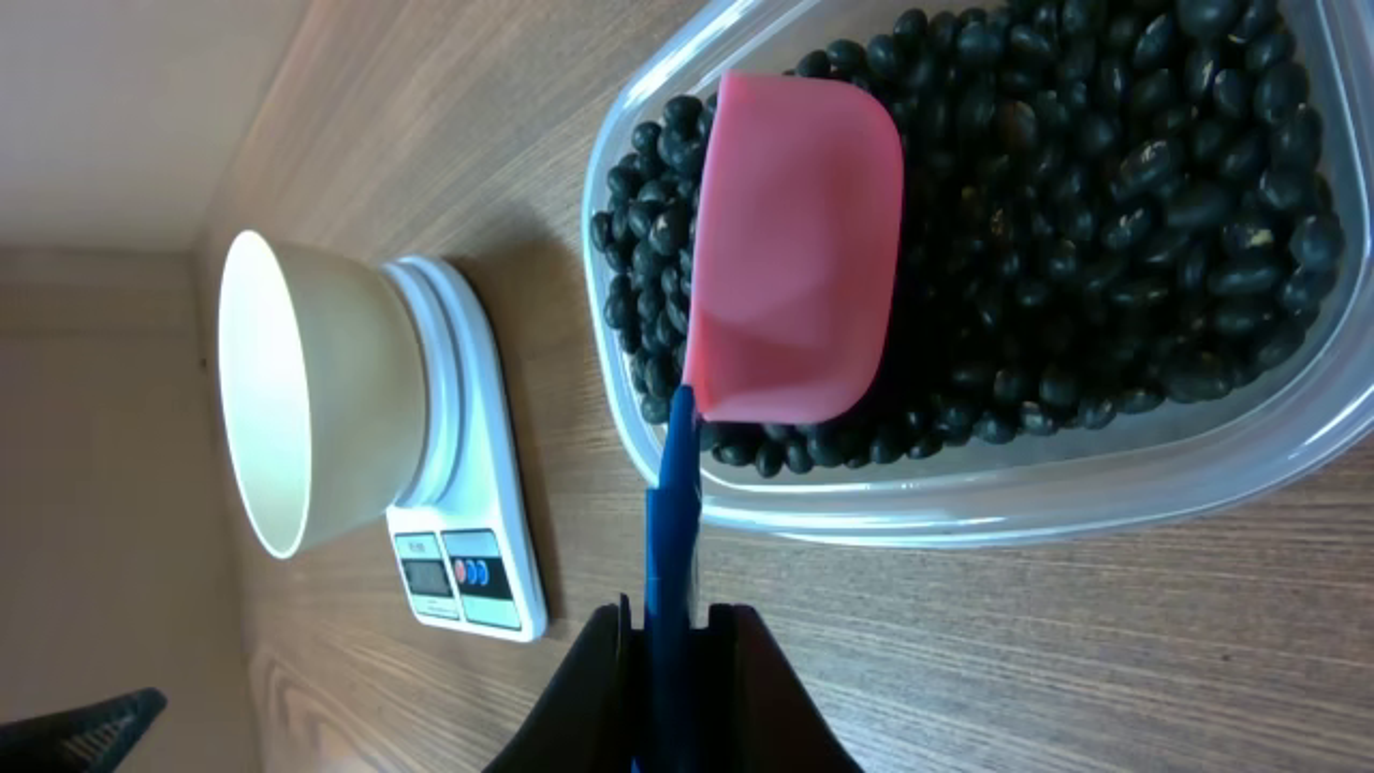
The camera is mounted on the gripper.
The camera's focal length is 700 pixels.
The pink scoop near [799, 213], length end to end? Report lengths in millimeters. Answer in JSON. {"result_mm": 64}
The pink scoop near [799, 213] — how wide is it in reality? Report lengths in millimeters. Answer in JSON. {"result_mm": 37}
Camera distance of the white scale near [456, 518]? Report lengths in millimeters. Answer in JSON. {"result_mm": 381}
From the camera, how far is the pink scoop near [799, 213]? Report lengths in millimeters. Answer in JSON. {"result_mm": 127}
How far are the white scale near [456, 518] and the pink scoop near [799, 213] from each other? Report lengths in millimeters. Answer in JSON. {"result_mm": 310}
